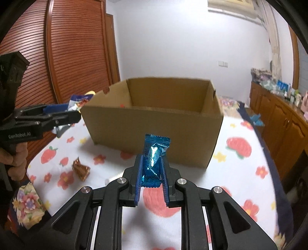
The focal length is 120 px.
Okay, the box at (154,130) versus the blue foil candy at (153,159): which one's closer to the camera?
The blue foil candy
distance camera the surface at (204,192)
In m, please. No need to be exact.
0.07 meters
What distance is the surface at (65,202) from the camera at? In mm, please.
161 millimeters
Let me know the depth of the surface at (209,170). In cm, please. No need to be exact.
21 centimeters
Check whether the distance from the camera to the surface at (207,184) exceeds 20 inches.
No
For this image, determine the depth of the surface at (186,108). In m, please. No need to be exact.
0.40 meters
